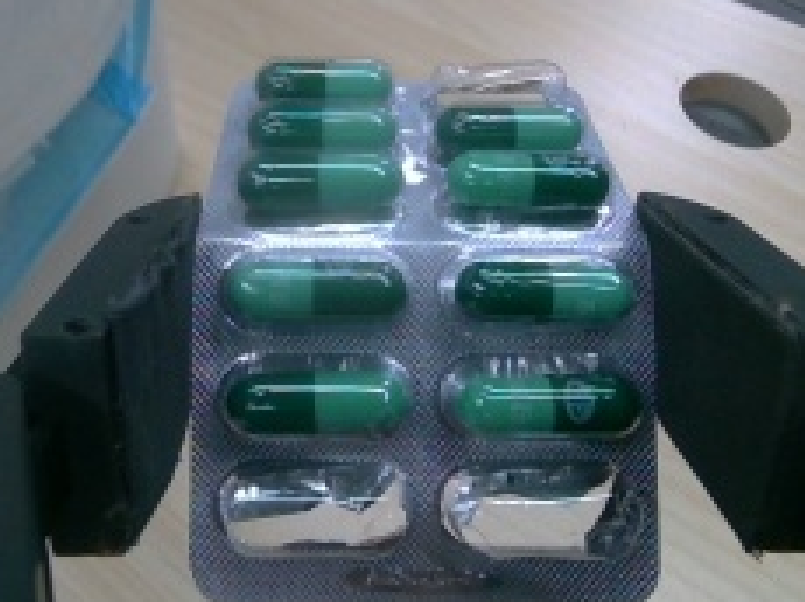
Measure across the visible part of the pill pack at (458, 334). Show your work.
Physical span ≈ 5.3 cm
Edge pixels: (194, 334), (652, 334)
Apparent span = 652 − 194 = 458 px
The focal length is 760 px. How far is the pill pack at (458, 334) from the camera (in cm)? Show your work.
Distance = focal length × physical span / apparent span = 760 × 5.3 / 458 = 8.8 cm
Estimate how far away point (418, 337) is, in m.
0.087
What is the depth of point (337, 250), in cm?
9.0
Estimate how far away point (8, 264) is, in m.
0.195
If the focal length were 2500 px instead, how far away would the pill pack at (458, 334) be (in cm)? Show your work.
Distance = focal length × physical span / apparent span = 2500 × 5.3 / 458 = 28.9 cm
